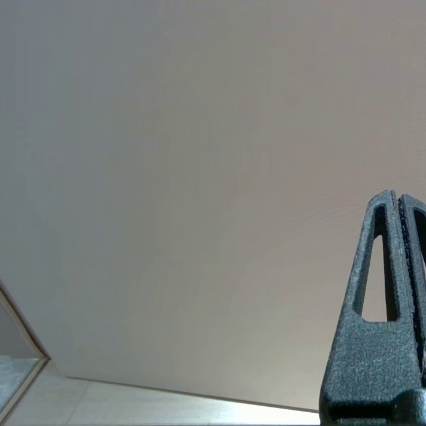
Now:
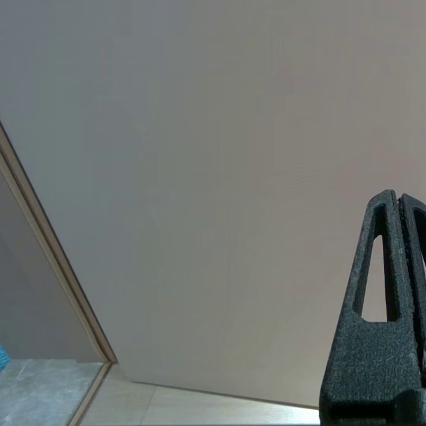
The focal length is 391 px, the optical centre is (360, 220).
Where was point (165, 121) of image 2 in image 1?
[53, 114]
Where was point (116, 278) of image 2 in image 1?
[34, 272]
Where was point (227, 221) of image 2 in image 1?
[130, 214]
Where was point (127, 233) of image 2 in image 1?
[36, 227]
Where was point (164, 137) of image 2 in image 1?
[55, 131]
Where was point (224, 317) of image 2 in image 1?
[145, 311]
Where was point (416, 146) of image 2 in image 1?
[300, 138]
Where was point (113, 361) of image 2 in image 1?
[49, 357]
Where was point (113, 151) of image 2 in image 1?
[8, 144]
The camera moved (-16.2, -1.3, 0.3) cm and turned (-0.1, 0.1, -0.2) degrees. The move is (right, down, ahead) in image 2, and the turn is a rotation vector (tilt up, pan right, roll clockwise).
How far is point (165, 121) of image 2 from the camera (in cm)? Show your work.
Match in image 1: (53, 114)
Lens distortion: small
Corrected for the turn = (53, 114) rotated by (0.1, -0.1, 0.2) degrees = (52, 112)
Shift in x = 52 - 165 = -113 px
Pixels from centre = 52 - 360 = -308 px
Depth = (focal length × move right - pixels from centre × move ahead) / shift = (391 × (-16.2) - (-308) × 0.3) / (-113) = (-6334.2 - (-92.4)) / (-113) = -6241.8 / (-113) = 55.2 cm
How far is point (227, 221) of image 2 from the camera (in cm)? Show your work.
Match in image 1: (130, 214)
Lens distortion: small
Corrected for the turn = (130, 214) rotated by (0.1, -0.1, 0.2) degrees = (129, 213)
Shift in x = 129 - 227 = -98 px
Pixels from centre = 129 - 360 = -231 px
Depth = (focal length × move right - pixels from centre × move ahead) / shift = (391 × (-16.2) - (-231) × 0.3) / (-98) = (-6334.2 - (-69.3)) / (-98) = -6264.9 / (-98) = 63.9 cm
